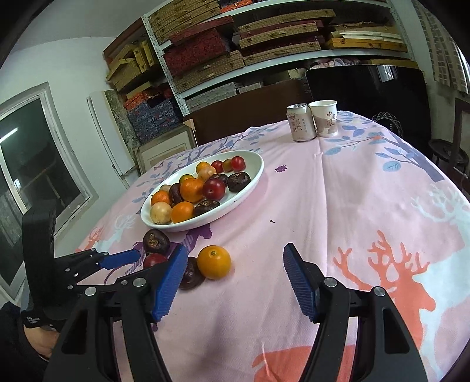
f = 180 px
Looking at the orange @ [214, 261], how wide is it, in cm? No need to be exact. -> 4 centimetres.
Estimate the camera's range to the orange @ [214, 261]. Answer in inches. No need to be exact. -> 7 inches.
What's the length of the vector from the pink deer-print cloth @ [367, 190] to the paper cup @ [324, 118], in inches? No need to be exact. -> 10 inches.
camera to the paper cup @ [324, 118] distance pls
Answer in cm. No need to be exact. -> 36 centimetres.
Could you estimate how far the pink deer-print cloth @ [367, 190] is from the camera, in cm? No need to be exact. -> 20 centimetres.
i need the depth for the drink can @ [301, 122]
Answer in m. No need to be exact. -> 0.39 metres.
